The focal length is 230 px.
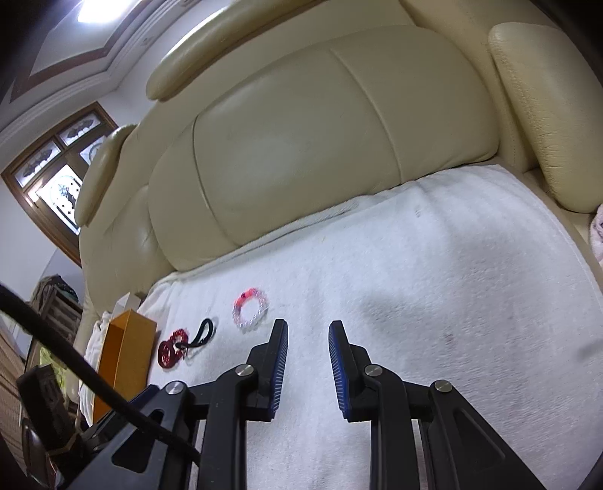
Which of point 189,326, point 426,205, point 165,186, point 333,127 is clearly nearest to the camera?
point 426,205

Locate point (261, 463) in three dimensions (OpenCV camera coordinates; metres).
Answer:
(-0.038, 0.173, 0.147)

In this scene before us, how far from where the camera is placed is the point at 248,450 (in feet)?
0.522

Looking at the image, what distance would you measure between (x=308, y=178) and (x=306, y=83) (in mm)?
142

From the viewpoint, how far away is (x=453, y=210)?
206 millimetres

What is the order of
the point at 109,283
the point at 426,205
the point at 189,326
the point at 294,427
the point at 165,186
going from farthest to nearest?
the point at 109,283 → the point at 165,186 → the point at 189,326 → the point at 426,205 → the point at 294,427

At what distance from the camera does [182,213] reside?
1.226 feet

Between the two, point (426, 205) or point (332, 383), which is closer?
point (332, 383)

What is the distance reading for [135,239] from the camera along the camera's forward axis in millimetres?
488

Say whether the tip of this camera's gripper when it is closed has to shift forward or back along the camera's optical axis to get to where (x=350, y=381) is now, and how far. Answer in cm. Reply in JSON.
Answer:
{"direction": "back", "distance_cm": 5.6}

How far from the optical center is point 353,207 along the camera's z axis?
0.288m

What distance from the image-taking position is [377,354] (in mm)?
165

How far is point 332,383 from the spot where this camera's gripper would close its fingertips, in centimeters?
7.5

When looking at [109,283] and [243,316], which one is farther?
[109,283]

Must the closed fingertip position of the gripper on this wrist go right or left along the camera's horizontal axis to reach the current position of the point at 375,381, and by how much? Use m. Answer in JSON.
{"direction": "right", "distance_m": 0.023}

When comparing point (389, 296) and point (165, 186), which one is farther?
point (165, 186)

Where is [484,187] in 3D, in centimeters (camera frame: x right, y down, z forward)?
(21.1, -9.3, 20.2)

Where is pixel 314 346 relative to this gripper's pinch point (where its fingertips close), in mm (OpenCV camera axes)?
(7, 36, 71)

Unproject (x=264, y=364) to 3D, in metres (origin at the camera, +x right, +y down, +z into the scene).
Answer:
(-0.016, 0.039, 0.084)

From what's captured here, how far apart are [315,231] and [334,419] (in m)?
0.220

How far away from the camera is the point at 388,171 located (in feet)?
0.877

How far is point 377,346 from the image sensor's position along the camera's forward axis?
0.170 meters

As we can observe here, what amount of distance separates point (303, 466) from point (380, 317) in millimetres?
141

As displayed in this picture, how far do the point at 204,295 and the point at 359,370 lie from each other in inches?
12.78

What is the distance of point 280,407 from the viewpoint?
0.580ft

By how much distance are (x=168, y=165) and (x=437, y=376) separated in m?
0.515

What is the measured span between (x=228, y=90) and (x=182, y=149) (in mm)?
137
